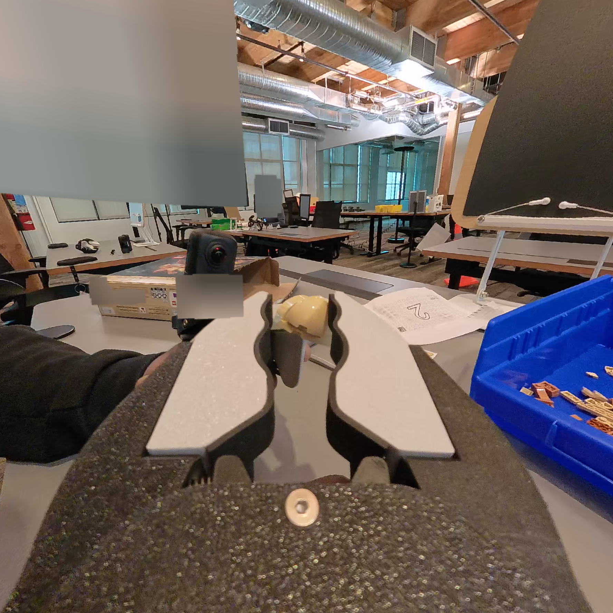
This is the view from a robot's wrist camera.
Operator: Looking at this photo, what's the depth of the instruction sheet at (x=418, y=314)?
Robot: 497 mm
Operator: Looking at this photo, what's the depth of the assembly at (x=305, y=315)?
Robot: 140 mm
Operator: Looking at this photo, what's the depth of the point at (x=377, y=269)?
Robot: 4255 mm
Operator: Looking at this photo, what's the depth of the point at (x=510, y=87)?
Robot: 508 mm
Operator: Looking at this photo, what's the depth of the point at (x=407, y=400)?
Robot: 74 mm
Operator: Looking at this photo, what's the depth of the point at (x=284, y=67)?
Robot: 5076 mm
